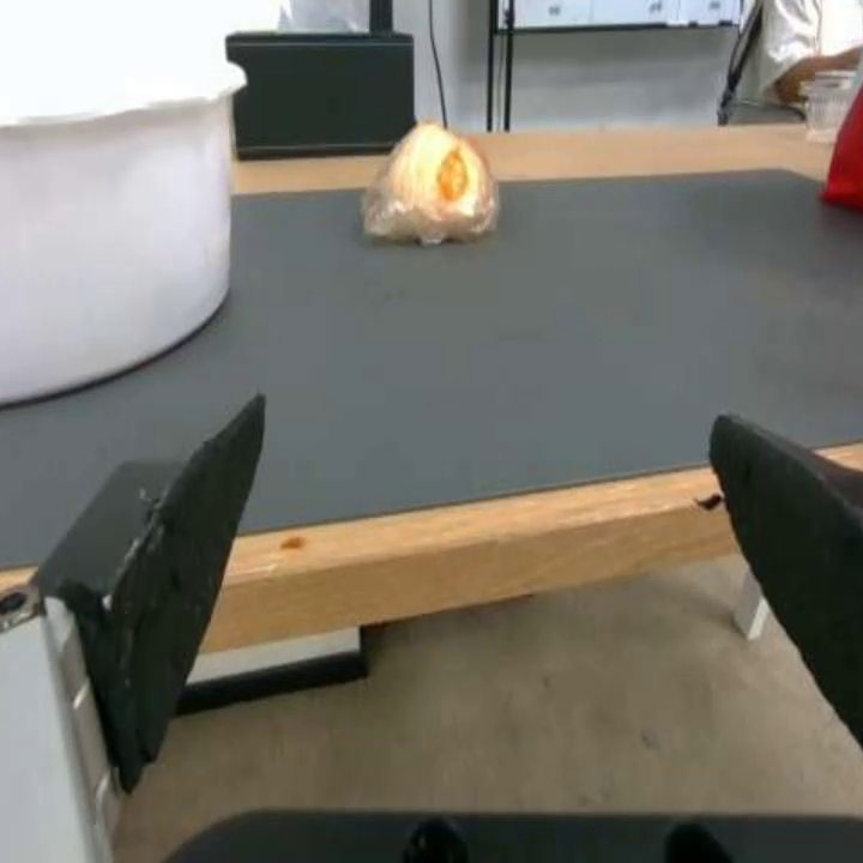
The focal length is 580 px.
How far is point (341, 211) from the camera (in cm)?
50.6
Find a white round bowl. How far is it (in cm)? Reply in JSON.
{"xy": [32, 228], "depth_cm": 23.8}
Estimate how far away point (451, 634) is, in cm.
124.5
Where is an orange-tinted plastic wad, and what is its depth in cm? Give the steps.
Position in the image: (432, 183)
Edge pixels: (376, 177), (497, 190)
Apparent size = sqrt((497 - 376)^2 + (190 - 177)^2) = 122 px
Physical size ≈ 9.2 cm
Distance from the camera = focal length * physical size / apparent size = 580 * 9.2 / 122 = 43.7 cm
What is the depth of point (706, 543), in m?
0.24
